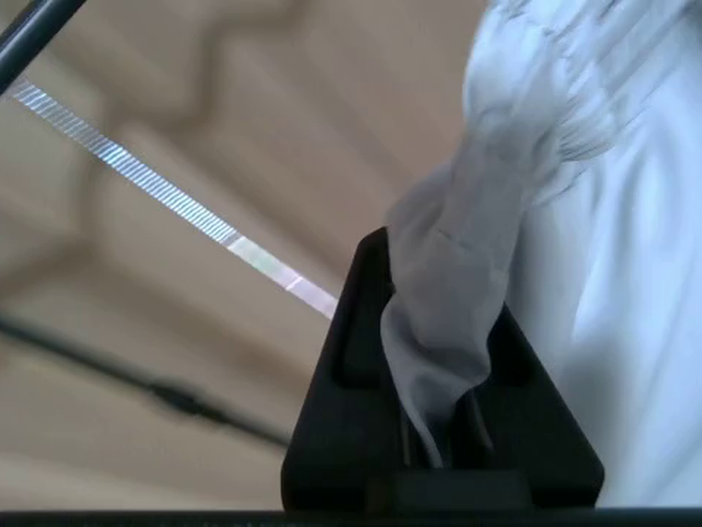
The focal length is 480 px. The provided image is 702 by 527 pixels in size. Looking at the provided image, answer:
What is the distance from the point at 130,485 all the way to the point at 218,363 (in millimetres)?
218

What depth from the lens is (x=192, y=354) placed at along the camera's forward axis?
70.7cm

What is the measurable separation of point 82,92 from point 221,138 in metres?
0.18

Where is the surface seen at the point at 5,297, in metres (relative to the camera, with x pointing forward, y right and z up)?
(0.527, -0.374, -0.037)

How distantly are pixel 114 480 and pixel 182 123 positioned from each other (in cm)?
51.9

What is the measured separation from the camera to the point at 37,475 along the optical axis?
25.14 inches

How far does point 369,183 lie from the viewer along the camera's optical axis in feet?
2.40

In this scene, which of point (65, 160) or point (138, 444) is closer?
point (65, 160)

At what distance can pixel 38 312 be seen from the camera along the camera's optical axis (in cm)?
55.3

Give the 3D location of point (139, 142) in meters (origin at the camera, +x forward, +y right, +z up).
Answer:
(0.517, -0.226, 0.130)

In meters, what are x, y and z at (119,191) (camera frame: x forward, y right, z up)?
(0.544, -0.261, 0.082)

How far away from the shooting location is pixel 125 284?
639mm

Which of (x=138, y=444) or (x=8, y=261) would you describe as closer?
(x=8, y=261)

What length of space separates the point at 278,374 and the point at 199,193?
38.0 cm

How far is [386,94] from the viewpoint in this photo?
0.70 m

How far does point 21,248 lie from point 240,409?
0.39 metres

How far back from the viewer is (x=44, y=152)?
49.9 cm

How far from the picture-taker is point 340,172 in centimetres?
69.0

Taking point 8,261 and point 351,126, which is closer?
point 8,261

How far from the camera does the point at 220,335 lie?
0.75 m

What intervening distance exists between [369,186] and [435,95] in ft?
0.57
